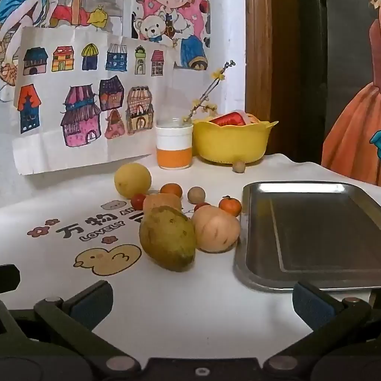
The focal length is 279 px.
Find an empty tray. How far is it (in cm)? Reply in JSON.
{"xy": [333, 233], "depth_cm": 31.3}
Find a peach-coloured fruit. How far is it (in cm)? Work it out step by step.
Location: (216, 233)
Edges: (207, 252), (221, 209)
Size in pixels = √((221 − 207)² + (252 − 209)²) = 45 px
Physical size ≈ 4.6 cm
Depth = focal length × physical size ÷ size in pixels = 279 × 4.6 ÷ 45 = 28.5 cm
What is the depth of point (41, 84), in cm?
36.8
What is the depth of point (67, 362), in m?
0.051
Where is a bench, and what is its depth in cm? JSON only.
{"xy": [162, 302], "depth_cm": 21.3}
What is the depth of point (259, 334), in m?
0.182
